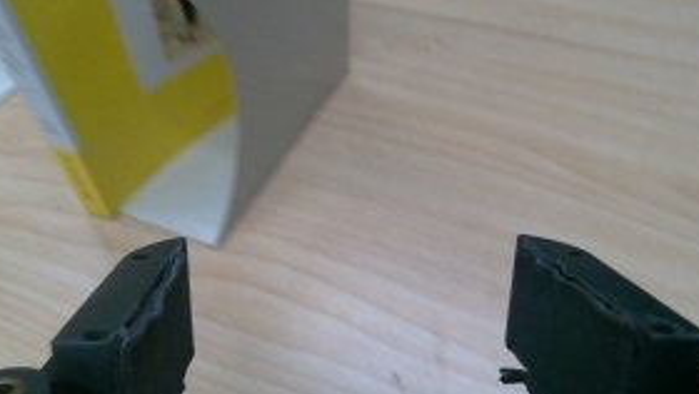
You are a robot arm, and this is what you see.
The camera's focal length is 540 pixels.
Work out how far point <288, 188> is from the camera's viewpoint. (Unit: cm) 24.6 cm
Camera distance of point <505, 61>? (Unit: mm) 313 mm
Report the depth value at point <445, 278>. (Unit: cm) 21.3 cm
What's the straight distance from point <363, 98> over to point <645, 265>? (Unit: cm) 15.1 cm
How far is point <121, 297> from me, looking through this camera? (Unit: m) 0.075 m
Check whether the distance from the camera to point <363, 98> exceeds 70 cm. No
